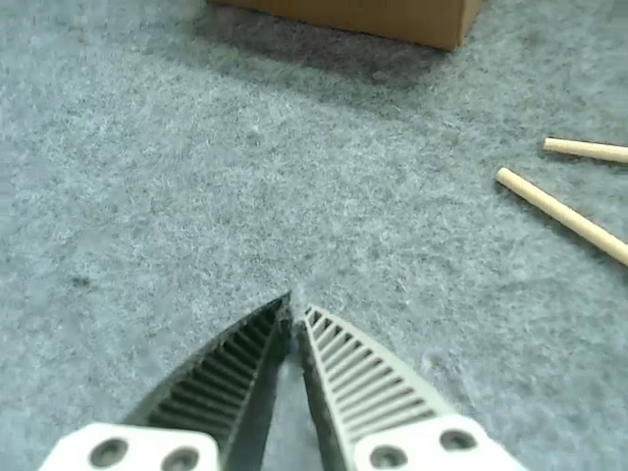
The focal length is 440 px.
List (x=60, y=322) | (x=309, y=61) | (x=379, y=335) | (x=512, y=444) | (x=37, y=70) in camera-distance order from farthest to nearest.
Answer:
(x=37, y=70), (x=309, y=61), (x=60, y=322), (x=379, y=335), (x=512, y=444)

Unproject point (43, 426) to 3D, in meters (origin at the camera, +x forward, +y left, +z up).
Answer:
(0.178, 0.109, -0.077)

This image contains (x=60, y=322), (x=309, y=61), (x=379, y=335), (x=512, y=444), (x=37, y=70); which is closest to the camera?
(x=512, y=444)

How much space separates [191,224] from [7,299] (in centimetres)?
9.4

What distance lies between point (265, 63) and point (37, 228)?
139 mm

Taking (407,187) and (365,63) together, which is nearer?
(407,187)

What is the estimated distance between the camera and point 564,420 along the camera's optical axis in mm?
138

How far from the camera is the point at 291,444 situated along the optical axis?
0.152 metres

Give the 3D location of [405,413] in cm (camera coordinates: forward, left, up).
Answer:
(8.6, -1.8, -3.4)

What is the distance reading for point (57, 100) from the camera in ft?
0.821

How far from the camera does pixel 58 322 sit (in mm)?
194

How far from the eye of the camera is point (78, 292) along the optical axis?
19.8 centimetres

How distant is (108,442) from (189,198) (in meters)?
0.141

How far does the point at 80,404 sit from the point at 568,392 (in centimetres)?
17.9

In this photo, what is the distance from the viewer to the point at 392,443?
74mm

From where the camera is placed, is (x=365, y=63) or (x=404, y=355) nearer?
(x=404, y=355)

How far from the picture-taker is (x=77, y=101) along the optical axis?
246 millimetres

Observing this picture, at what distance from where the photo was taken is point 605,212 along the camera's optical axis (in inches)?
6.29

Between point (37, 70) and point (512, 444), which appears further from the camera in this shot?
point (37, 70)

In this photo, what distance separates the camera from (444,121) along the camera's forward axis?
189 millimetres

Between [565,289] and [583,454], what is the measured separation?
5.2 cm

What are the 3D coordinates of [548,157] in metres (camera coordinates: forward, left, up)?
(0.173, -0.091, 0.030)

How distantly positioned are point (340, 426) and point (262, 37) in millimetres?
206
